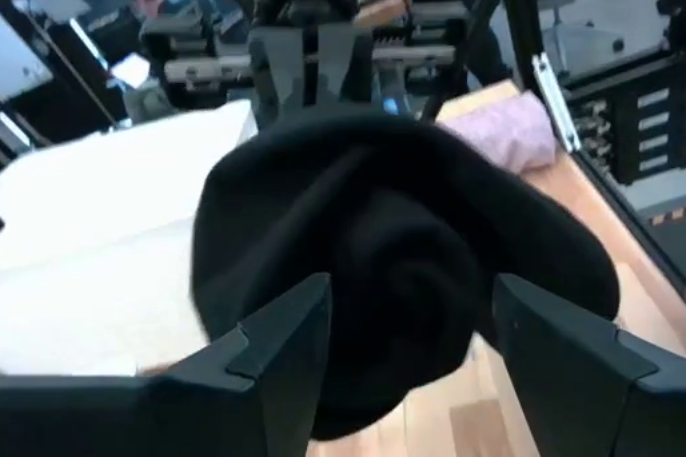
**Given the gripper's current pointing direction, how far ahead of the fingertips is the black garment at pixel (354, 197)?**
2.9 cm

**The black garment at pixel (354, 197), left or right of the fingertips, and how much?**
1.6 cm left

